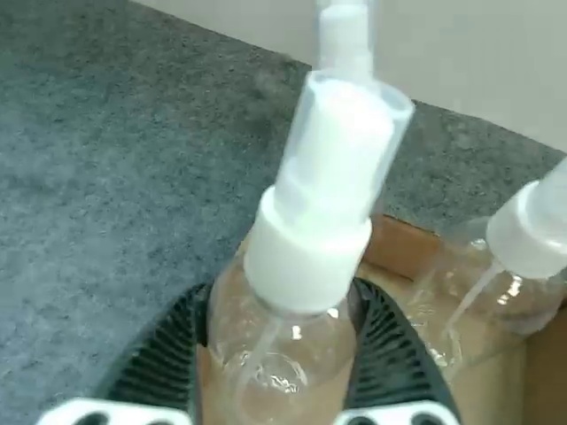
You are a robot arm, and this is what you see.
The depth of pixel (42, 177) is 25.3 centimeters.
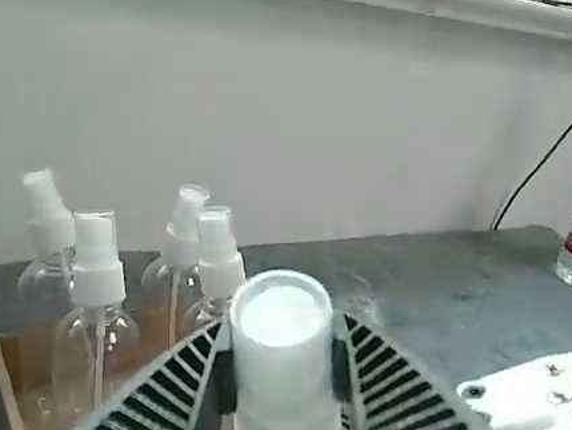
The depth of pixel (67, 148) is 51.9 centimeters.
